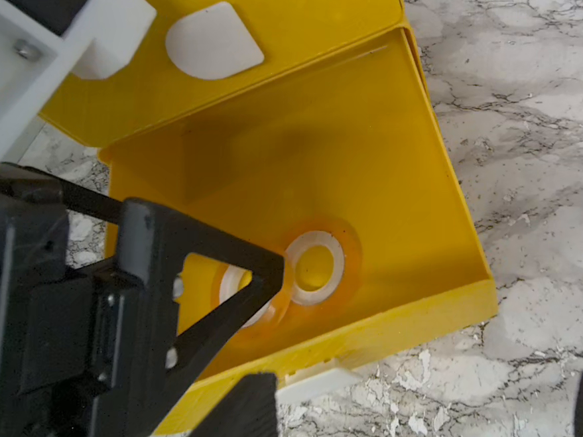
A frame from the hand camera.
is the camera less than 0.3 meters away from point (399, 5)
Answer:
Yes.
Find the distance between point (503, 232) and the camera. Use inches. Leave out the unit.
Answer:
12.0
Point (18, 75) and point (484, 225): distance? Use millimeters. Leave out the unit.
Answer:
276
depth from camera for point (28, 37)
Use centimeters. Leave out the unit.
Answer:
15.3
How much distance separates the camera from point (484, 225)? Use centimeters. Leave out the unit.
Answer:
31.3
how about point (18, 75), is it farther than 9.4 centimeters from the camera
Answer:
Yes.
